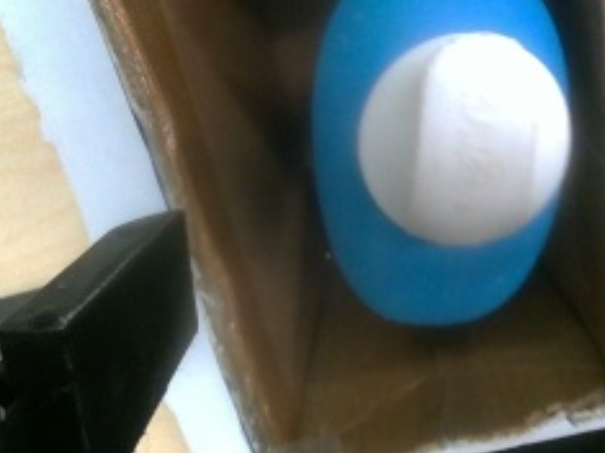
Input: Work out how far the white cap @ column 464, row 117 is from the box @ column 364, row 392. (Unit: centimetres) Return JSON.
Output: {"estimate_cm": 11.0}
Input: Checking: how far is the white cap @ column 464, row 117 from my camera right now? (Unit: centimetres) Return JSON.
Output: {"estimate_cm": 8.0}
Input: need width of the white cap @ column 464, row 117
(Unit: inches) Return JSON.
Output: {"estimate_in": 1.3}
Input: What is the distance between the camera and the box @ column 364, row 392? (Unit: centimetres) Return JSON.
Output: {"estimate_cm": 16.7}
